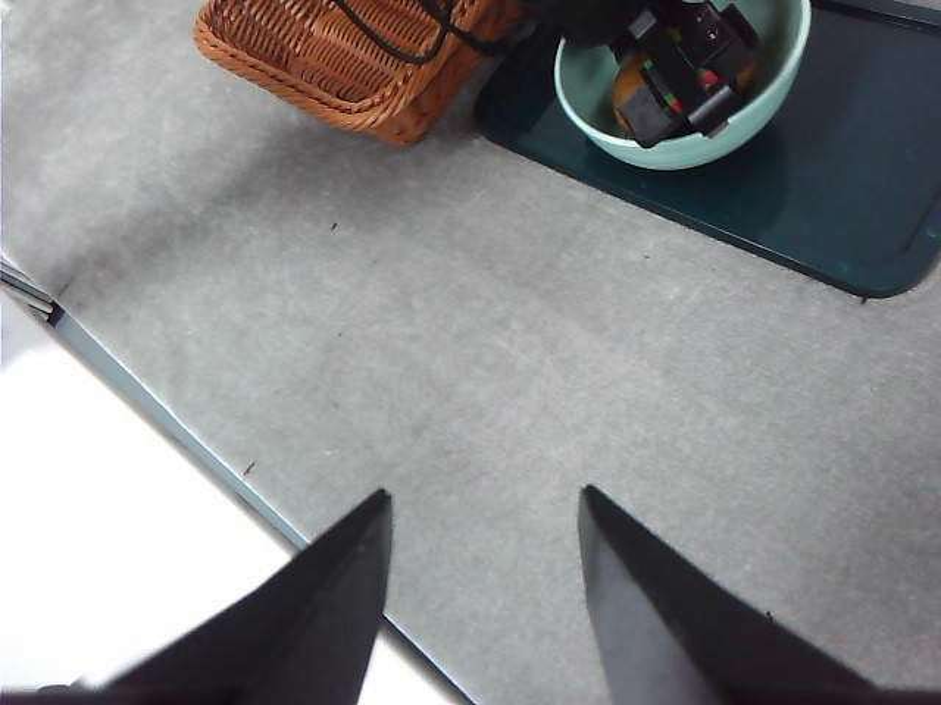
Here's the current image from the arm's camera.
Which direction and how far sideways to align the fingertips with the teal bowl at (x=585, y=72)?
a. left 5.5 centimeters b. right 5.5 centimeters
b
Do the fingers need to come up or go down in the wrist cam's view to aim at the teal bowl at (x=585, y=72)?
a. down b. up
b
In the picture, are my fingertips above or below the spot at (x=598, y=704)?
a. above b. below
a
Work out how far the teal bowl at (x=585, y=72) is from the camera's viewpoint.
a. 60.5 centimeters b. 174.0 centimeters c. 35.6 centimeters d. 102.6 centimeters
c
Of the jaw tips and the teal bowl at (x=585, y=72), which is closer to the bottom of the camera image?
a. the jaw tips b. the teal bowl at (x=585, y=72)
a
